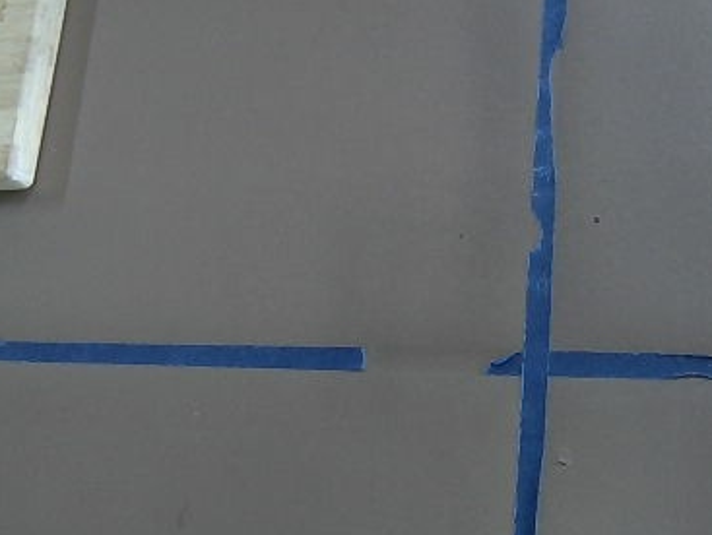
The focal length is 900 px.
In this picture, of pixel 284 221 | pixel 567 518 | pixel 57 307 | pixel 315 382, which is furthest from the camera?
pixel 57 307

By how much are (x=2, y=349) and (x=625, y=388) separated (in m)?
0.293

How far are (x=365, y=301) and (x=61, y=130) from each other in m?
0.192

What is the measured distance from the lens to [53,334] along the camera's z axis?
433 millimetres

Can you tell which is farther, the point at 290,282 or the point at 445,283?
the point at 290,282

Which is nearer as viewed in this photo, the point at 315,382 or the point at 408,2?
the point at 315,382

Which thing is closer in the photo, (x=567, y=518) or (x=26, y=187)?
(x=567, y=518)

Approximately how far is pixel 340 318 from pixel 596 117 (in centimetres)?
13.4

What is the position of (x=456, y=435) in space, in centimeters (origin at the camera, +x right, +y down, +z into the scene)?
(4.0, 6.6, 34.9)

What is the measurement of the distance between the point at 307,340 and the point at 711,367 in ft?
0.536

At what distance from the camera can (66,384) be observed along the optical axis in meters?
0.422

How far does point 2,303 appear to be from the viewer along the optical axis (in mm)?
448

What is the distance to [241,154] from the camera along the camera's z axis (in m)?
0.421

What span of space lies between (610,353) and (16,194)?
30.3 centimetres

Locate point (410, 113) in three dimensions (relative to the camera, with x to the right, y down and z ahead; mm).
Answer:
(24, -67, 394)

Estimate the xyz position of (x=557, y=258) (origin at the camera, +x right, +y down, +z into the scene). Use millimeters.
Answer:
(80, -3, 353)

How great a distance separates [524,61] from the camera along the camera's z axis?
38.1 centimetres

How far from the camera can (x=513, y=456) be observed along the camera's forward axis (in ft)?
1.113

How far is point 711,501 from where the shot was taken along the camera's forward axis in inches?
12.20

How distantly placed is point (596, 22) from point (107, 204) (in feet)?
0.787

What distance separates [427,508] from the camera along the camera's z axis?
0.346 meters

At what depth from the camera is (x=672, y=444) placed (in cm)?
32.0

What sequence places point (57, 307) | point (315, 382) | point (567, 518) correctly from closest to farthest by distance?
point (567, 518), point (315, 382), point (57, 307)
